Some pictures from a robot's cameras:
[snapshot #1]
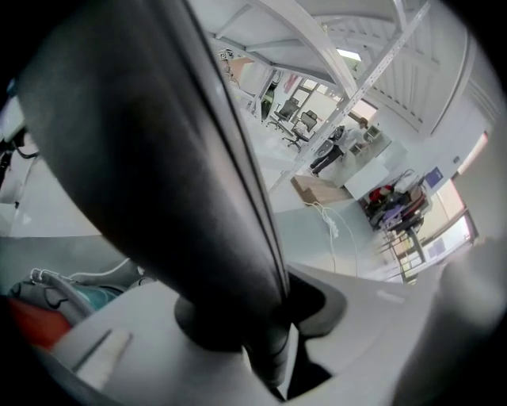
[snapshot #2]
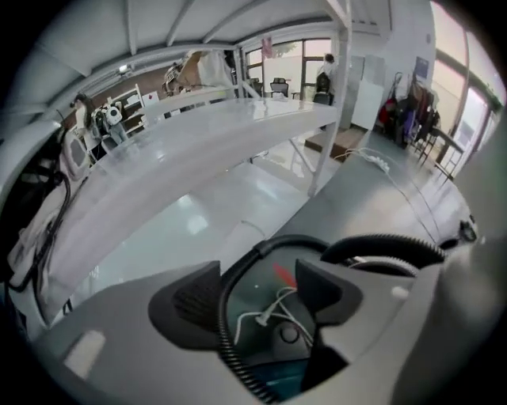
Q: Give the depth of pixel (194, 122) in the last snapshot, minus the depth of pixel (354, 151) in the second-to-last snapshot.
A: -219 cm
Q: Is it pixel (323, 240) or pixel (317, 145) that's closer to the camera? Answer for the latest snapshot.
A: Pixel (323, 240)
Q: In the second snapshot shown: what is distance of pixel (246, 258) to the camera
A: Approximately 30 cm
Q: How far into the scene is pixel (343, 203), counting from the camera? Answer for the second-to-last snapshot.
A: Approximately 183 cm
